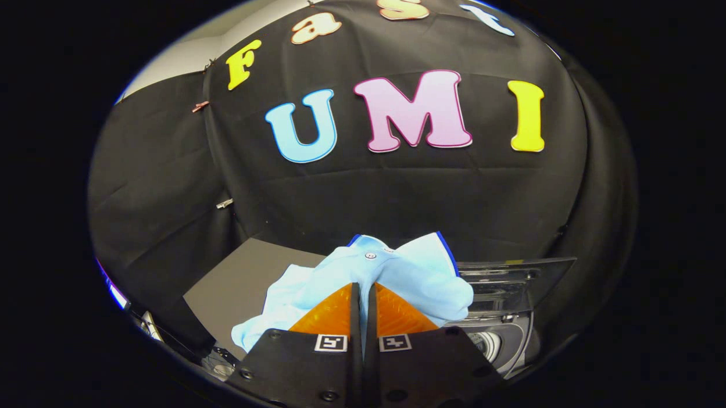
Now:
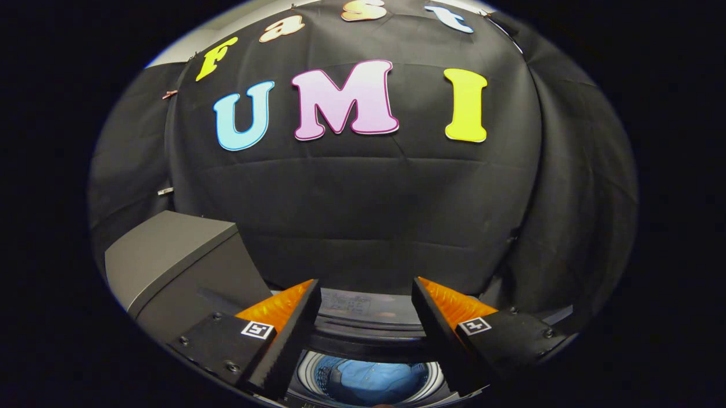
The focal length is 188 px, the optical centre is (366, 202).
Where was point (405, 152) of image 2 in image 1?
[476, 163]
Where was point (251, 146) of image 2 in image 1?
[322, 158]
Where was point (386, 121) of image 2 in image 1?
[460, 135]
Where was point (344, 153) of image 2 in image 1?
[419, 164]
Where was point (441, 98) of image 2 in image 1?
[507, 111]
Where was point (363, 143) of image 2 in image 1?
[437, 155]
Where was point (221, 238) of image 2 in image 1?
hidden
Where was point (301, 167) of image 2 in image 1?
[381, 178]
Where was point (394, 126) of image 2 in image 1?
[468, 140]
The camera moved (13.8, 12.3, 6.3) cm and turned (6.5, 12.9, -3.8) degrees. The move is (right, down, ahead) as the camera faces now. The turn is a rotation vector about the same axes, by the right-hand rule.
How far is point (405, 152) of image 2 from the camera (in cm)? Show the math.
In image 1: (476, 163)
Lens distortion: too large to triangulate
Estimated depth ≈ 59.1 cm
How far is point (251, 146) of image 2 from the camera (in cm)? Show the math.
In image 1: (322, 158)
Lens distortion: too large to triangulate
Estimated depth ≈ 62.7 cm
